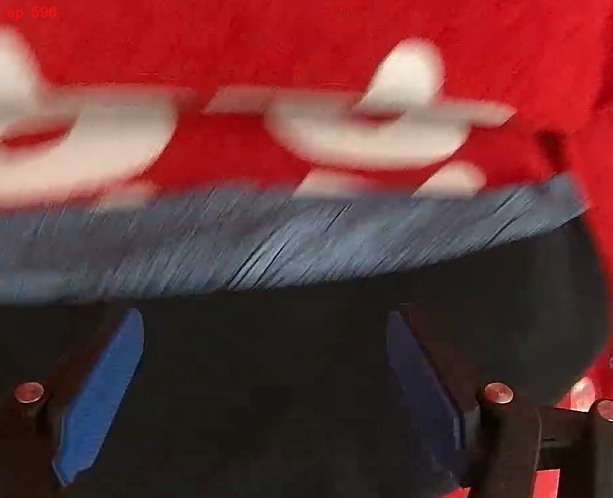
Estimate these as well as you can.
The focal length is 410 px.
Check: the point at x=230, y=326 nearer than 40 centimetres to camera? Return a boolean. true
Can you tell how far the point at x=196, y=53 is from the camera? ~14.7 centimetres
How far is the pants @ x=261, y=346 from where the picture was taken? ~18.1 centimetres
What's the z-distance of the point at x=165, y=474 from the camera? ~15.2 centimetres
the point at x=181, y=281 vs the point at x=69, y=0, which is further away the point at x=181, y=281
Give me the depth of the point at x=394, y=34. ~16.4 centimetres
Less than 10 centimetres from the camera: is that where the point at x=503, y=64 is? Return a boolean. false
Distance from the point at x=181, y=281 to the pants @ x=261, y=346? ~4.6 centimetres
